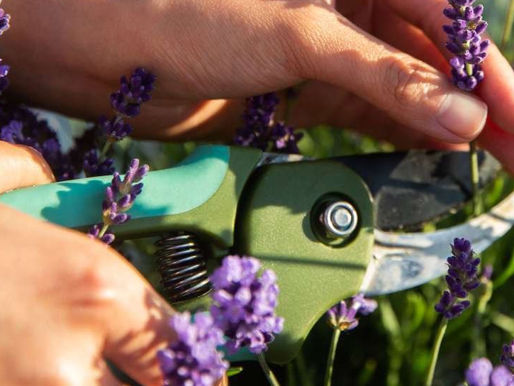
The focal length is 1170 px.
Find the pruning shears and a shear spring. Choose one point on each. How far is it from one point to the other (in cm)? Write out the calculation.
Pruning shears: pixel (288, 221), depth ≈ 34.8 cm
Shear spring: pixel (181, 266), depth ≈ 33.9 cm
Offset in the image plane ≈ 3.2 cm
Depth offset = 34.8 − 33.9 = 0.9 cm
Straight-line distance = √(offset in the image plane² + depth offset²) = √(3.2² + 0.9²) = 3.3 cm
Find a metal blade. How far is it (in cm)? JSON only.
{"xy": [419, 184], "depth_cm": 37.9}
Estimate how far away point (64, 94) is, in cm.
39.7
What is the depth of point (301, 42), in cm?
35.7
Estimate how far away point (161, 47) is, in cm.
36.8
